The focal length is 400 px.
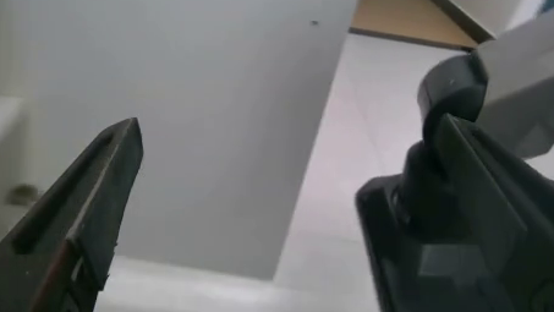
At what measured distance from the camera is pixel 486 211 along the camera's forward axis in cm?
10.2

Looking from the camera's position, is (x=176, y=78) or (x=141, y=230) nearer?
(x=176, y=78)

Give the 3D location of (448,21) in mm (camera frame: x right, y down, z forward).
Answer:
(922, -730, 2176)

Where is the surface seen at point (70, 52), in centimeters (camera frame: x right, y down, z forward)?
(-25.6, -12.8, 47.7)

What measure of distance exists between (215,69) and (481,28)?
1894mm

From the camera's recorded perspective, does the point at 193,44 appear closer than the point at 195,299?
Yes

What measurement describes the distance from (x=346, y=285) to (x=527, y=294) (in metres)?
0.819

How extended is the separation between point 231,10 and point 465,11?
6.596ft

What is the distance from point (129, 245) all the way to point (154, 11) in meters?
0.422

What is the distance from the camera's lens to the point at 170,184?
24.83 inches

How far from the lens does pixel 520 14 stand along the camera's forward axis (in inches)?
69.96

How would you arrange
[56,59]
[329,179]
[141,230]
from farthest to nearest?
1. [329,179]
2. [141,230]
3. [56,59]

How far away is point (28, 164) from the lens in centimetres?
55.9

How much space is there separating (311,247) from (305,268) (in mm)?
61

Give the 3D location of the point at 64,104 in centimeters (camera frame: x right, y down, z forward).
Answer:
(-28.6, -6.9, 51.7)

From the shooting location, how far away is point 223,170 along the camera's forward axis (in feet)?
1.995

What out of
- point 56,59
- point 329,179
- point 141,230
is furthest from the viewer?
point 329,179

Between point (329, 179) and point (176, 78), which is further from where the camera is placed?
point (329, 179)

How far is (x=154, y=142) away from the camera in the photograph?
1.905 ft

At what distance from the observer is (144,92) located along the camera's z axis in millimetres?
528

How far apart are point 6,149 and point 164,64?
0.255 metres

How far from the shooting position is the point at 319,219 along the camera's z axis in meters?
0.980

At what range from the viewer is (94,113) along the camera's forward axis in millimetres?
533
